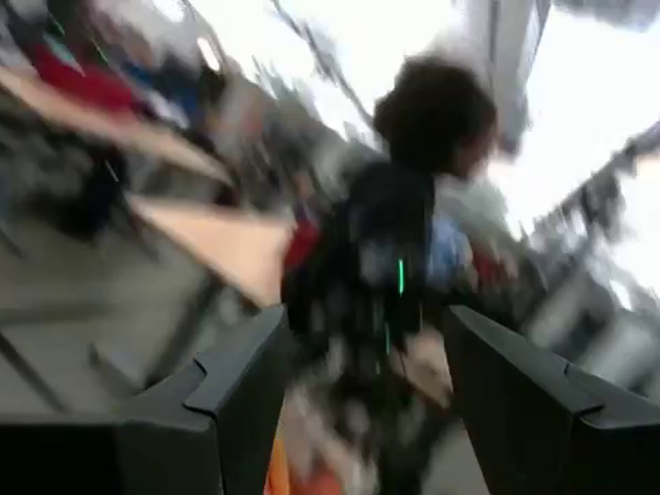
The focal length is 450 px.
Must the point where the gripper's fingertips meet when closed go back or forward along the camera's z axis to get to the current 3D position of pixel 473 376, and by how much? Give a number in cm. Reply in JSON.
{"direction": "back", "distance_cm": 2.1}

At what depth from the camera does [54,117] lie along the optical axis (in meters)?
2.297

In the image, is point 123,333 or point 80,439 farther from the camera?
point 123,333

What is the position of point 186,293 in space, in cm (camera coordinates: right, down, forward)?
(-109.6, 35.2, 339.7)

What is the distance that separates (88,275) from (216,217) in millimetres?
1119

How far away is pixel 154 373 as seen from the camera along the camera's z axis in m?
2.058

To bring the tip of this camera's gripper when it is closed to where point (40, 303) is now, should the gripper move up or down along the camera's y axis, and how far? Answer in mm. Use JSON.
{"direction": "down", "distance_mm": 270}

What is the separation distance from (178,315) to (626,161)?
293.1cm

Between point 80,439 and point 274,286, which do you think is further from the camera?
point 274,286

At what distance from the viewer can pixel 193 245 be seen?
1715 millimetres

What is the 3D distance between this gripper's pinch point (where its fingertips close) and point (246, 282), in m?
1.616

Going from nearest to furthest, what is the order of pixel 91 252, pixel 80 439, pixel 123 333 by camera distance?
pixel 80 439
pixel 123 333
pixel 91 252

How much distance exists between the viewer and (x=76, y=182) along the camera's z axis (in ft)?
11.232

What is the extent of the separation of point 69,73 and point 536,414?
344.8 cm

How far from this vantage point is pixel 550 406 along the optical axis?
0.209 ft

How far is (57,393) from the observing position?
71.79 inches

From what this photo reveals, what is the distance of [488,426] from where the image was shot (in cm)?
8.3

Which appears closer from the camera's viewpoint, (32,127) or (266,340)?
(266,340)

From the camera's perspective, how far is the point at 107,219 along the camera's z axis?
3.292 meters

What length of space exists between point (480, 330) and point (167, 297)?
10.816ft

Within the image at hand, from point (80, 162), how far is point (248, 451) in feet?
12.774

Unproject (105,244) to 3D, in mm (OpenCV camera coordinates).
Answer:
(-1688, -26, 3335)

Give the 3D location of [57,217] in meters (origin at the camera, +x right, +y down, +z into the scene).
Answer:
(-2.002, -0.217, 3.250)

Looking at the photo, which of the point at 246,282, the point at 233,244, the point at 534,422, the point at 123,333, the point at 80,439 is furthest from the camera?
the point at 123,333

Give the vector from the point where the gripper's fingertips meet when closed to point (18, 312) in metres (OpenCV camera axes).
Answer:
(-1.515, 0.296, 2.023)

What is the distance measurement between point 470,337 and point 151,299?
3.192 m

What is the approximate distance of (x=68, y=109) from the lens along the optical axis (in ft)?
8.502
